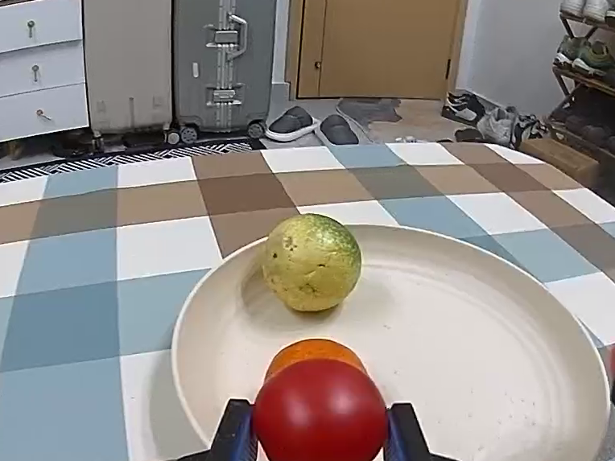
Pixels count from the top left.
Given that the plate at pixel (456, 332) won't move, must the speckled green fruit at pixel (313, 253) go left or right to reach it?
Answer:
right
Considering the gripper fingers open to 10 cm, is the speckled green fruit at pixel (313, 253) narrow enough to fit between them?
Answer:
yes
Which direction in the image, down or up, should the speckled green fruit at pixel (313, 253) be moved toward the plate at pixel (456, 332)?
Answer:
down
